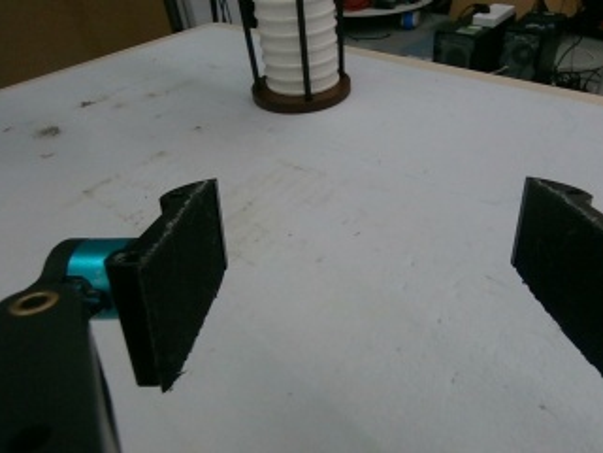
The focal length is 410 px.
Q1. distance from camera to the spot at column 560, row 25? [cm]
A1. about 157.7 cm

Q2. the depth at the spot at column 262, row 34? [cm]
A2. about 39.6 cm

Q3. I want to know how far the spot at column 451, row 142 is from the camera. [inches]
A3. about 13.3 in

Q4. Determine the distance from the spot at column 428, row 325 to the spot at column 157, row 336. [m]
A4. about 0.160 m

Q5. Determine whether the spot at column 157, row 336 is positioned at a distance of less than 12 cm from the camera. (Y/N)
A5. Y

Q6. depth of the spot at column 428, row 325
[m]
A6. about 0.206 m

